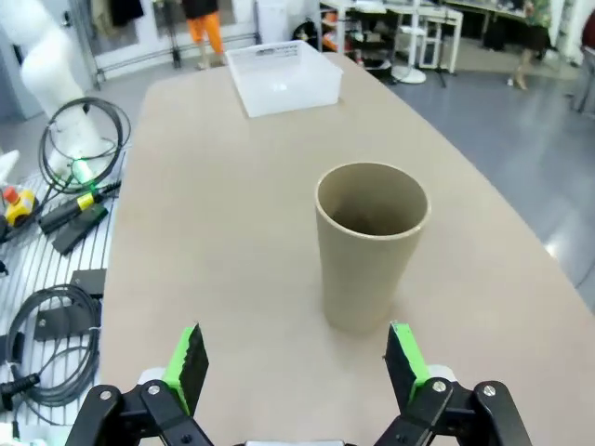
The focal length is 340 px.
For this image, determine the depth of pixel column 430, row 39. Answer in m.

2.75 m.

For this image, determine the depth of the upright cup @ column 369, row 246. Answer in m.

0.22 m.

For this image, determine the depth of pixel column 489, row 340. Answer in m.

0.32 m.

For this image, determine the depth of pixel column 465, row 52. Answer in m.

3.59 m.

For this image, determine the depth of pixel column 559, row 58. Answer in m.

4.00 m.

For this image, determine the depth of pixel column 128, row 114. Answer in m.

2.54 m.

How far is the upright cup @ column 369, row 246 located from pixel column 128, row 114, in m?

2.95 m.

